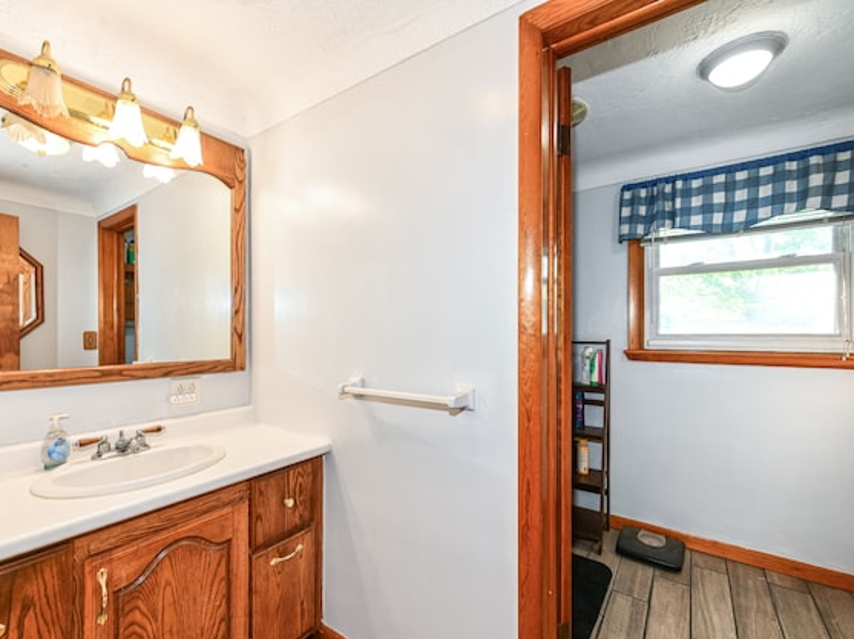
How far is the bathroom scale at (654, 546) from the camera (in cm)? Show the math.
Edge pixels: (616, 538), (684, 558)
Real span ≈ 39.2 cm
Apparent span = √((684 - 616)² + (558 - 538)²) = 71 px
Focal length ≈ 390 px
Depth = focal length × real span / apparent span = 390 × 39.2 / 71 = 215.3 cm
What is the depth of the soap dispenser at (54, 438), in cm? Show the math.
Edge pixels: (56, 414), (55, 468)
Real span ≈ 16.8 cm
Apparent span = √((56 - 55)² + (468 - 414)²) = 54 px
Depth = focal length × real span / apparent span = 390 × 16.8 / 54 = 121.3 cm
